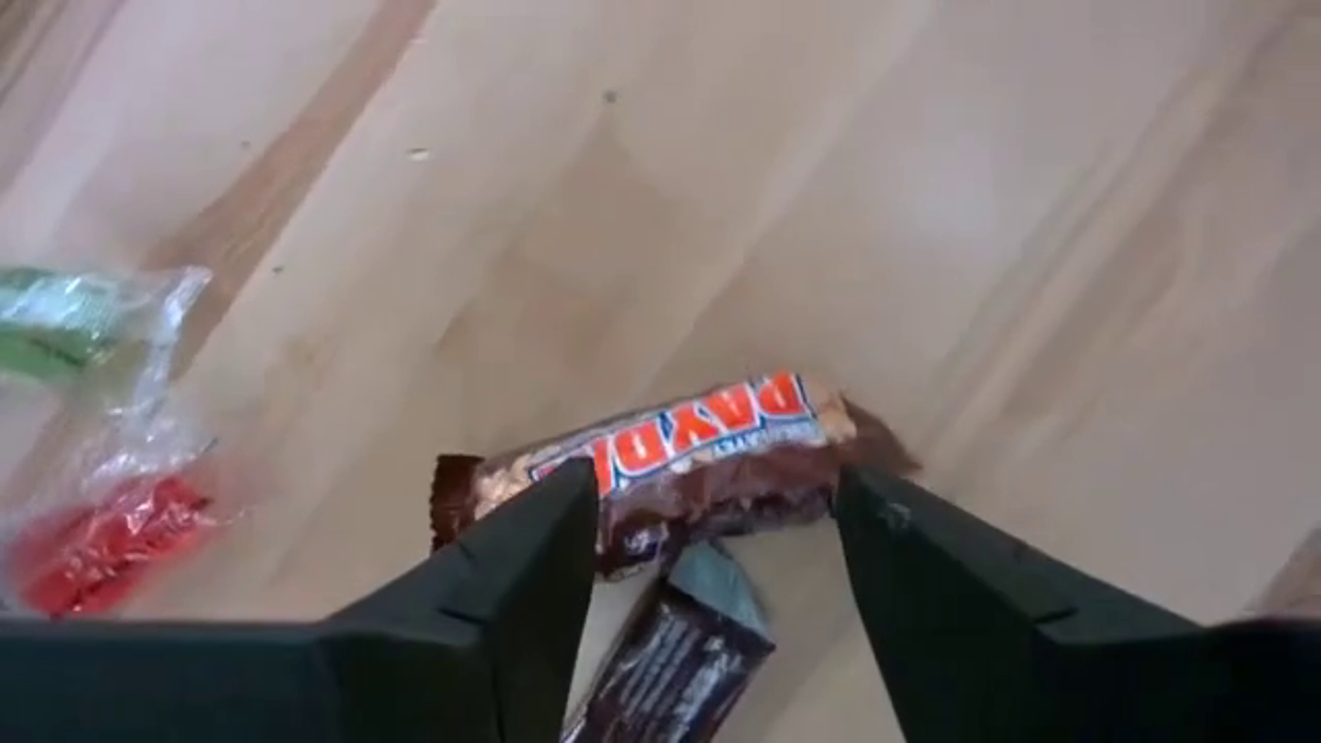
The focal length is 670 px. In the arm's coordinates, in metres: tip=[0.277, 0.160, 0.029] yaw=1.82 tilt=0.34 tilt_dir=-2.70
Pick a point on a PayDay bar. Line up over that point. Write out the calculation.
PayDay bar: at (671, 465)
Going straight down, the gripper lands at: (725, 475)
Error right in the image ≈ -0.010 m
Error up in the image ≈ 0.001 m
Image right, in the arm's axes = (cos(yaw), sin(yaw)) = (cos(1.82), sin(1.82)) = (-0.247, 0.969)
Image up, in the arm's axes = (-sin(yaw), cos(yaw)) = (-0.969, -0.247)
Move = error right × image right + error up × image up = -0.010 × (-0.247, 0.969) + 0.001 × (-0.969, -0.247) = (0.002, -0.010) m
Goal = tip + move = (0.277, 0.160) + (0.002, -0.010) = (0.279, 0.150) m
Distance to move = √(0.002² + (-0.010)²) = 0.010 m
Lined up before moving (within 0.02 m)? 0.010 < 0.02, so yes
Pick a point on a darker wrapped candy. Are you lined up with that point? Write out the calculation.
Darker wrapped candy: at (671, 659)
Going straight down, the gripper lands at: (725, 475)
Error right in the image ≈ -0.011 m
Error up in the image ≈ -0.045 m
Image right, in the arm's axes = (cos(yaw), sin(yaw)) = (cos(1.82), sin(1.82)) = (-0.247, 0.969)
Image up, in the arm's axes = (-sin(yaw), cos(yaw)) = (-0.969, -0.247)
Move = error right × image right + error up × image up = -0.011 × (-0.247, 0.969) + (-0.045) × (-0.969, -0.247) = (0.046, 0.000) m
Goal = tip + move = (0.277, 0.160) + (0.046, 0.000) = (0.323, 0.160) m
Distance to move = √(0.046² + 0.000²) = 0.046 m
Lined up (within 0.02 m)? 0.046 ≥ 0.02, so no
